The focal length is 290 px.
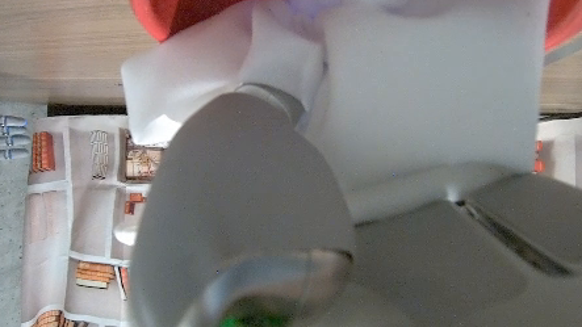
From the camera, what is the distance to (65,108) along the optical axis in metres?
0.895

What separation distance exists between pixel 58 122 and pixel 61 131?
0.026m

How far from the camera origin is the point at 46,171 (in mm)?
836

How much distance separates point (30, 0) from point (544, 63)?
0.467m

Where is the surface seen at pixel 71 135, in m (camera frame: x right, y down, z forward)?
(-0.671, -0.079, 0.868)

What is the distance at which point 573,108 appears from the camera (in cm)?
51.0

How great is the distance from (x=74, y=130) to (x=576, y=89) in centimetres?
113.9

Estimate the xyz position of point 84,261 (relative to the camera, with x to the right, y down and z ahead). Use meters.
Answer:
(-0.599, 0.261, 0.840)

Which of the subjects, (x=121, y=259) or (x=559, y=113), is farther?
(x=121, y=259)

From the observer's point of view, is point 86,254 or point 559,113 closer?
point 559,113

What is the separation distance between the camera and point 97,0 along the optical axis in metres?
0.212

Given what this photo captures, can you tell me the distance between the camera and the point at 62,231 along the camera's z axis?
87.5cm

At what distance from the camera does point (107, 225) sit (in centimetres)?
82.6

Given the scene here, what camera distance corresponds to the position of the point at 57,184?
854mm

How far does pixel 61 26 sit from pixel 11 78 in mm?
392

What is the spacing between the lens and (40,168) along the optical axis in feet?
2.716

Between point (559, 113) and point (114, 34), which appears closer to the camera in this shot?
point (114, 34)
